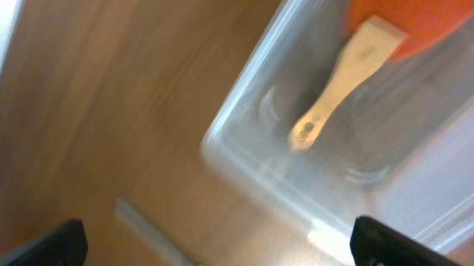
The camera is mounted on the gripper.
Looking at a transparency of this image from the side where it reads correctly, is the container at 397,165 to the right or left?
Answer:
right
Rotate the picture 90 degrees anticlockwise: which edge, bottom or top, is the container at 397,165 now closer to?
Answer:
top
